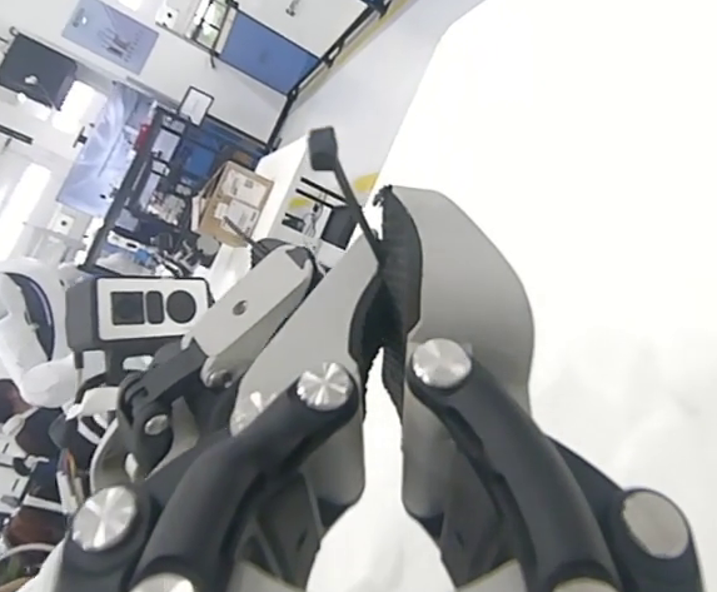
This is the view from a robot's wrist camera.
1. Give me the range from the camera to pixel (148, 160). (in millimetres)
Depth: 3460 millimetres.
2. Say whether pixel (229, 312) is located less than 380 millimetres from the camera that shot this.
yes
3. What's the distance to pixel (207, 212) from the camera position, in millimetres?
Pixel (207, 212) sits about 1666 millimetres away.
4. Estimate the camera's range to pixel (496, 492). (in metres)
It's about 0.075 metres away.
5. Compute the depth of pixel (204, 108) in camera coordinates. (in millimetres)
It's 4243 millimetres away.
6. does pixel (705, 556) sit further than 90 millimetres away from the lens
yes
